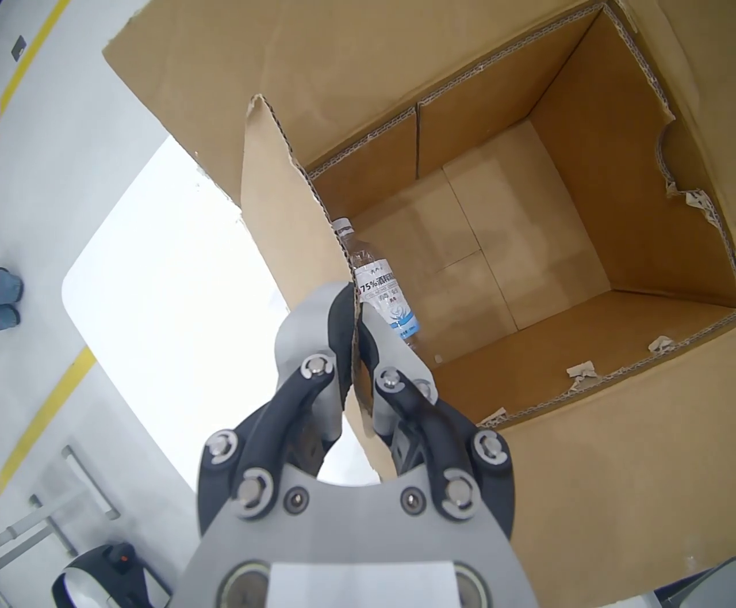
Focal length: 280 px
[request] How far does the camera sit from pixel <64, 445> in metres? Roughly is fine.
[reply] 1.41 m
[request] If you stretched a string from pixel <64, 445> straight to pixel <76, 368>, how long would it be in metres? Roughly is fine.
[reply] 0.52 m
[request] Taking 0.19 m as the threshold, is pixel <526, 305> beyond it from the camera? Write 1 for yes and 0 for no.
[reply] 1
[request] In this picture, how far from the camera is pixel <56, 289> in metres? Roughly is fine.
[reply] 1.29 m
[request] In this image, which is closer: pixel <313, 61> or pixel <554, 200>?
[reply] pixel <313, 61>
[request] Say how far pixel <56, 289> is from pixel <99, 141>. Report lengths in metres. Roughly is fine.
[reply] 0.77 m
